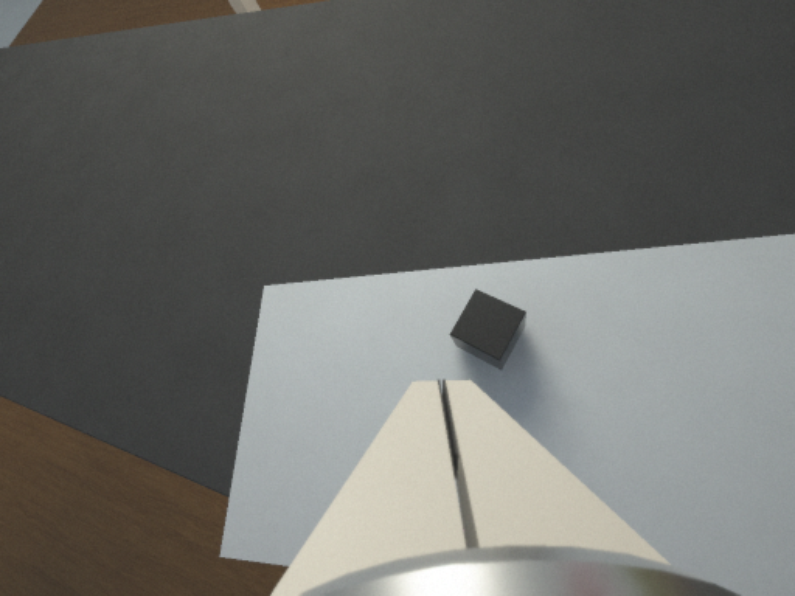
<question>how do i move the hand so it points straight at the point at (263, 404), left/right and up/down
(in centimeters)</question>
<answer>Left by 11.9 centimetres; down by 14.9 centimetres.</answer>
<question>Left of the end effector or right of it, where's the cube?</question>
<answer>Right.</answer>
<question>Compute the lateral displacement of the point at (693, 440) from the center of the fingertips. (in centimeters)</question>
<answer>Right by 16.0 centimetres.</answer>
<question>Would the hand remain short of the cube following a 20 centimetres forward move along its axis? Reply YES or NO.</question>
<answer>NO.</answer>
<question>Along the line the hand is pointing, how far ahead of the fingertips does the point at (421, 283) lie? (in centimeters)</question>
<answer>Roughly 19.2 centimetres.</answer>
<question>What's the approach-axis offset to the point at (263, 404) from the fingertips? (in centimeters)</question>
<answer>Roughly 14.9 centimetres.</answer>
<question>Looking at this wrist-camera photo, should the end effector go up or down to be pointed right at the point at (693, 440)?</question>
<answer>Down.</answer>
